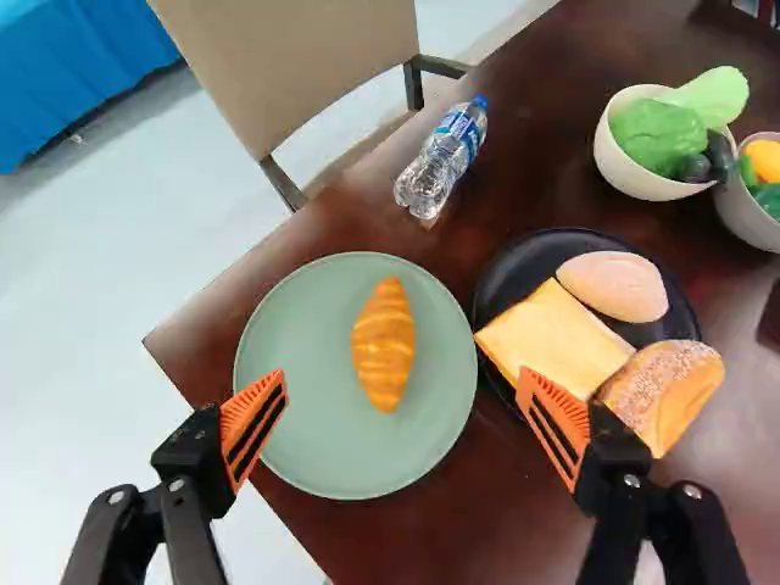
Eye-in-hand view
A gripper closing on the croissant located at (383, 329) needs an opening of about 0.064 m.
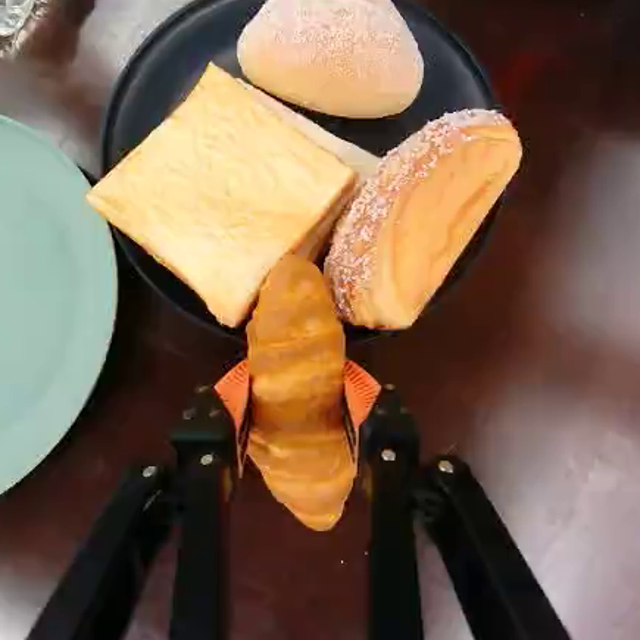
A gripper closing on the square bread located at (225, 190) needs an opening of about 0.105 m.
